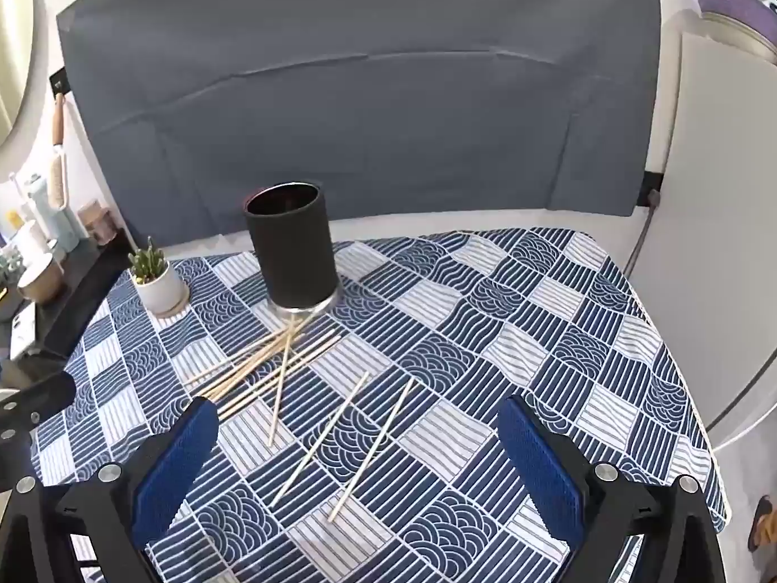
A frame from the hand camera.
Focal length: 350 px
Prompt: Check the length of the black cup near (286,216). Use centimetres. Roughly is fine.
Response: 18 centimetres.

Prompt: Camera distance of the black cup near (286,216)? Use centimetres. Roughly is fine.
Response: 39 centimetres.

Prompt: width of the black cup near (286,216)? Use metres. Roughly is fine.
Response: 0.10 metres.

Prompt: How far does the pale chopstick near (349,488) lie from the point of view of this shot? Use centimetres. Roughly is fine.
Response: 31 centimetres.

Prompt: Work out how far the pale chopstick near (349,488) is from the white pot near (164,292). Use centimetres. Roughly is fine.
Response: 40 centimetres.

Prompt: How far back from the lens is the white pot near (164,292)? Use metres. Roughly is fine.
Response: 0.50 metres.

